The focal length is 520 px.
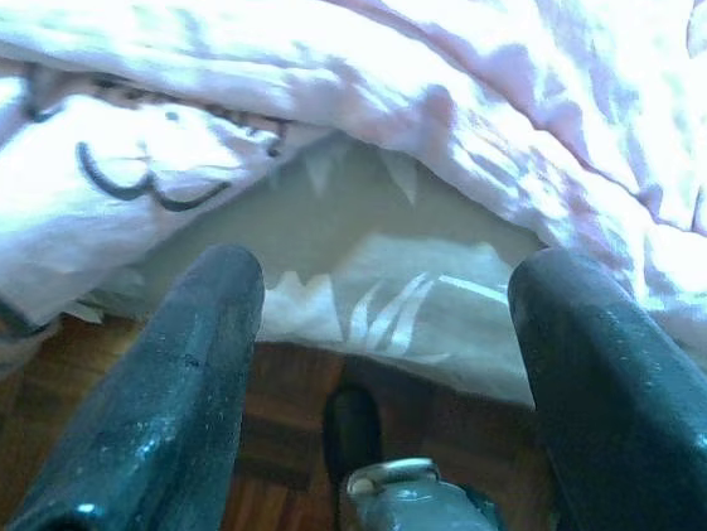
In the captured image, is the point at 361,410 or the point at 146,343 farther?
the point at 361,410

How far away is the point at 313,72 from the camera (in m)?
0.189

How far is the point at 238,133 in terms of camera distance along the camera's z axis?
192 mm

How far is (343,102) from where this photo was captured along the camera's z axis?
0.191 m

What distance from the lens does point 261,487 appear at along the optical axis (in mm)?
661

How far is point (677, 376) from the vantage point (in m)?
0.062

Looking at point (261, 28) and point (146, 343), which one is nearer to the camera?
point (146, 343)

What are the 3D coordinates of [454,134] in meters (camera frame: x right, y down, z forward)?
(0.042, -0.054, 0.209)

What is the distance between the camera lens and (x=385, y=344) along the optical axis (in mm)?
256

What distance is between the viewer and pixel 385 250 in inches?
9.45

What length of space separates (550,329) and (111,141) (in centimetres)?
17.4

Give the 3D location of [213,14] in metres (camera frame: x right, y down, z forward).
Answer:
(-0.052, -0.094, 0.186)

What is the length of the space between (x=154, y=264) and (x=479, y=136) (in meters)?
0.158

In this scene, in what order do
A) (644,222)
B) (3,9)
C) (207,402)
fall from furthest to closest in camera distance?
(644,222) → (3,9) → (207,402)

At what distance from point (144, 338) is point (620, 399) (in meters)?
0.061

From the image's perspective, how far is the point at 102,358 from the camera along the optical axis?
657mm

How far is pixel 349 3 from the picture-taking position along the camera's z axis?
0.194 m

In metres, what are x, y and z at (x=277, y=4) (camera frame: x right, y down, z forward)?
(-0.029, -0.099, 0.189)

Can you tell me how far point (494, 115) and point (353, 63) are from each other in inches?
2.53

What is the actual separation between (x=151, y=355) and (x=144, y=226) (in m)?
0.155

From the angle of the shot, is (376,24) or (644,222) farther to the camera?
(644,222)

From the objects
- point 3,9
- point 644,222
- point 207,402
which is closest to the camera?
point 207,402

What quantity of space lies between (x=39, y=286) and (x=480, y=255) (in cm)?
18.8
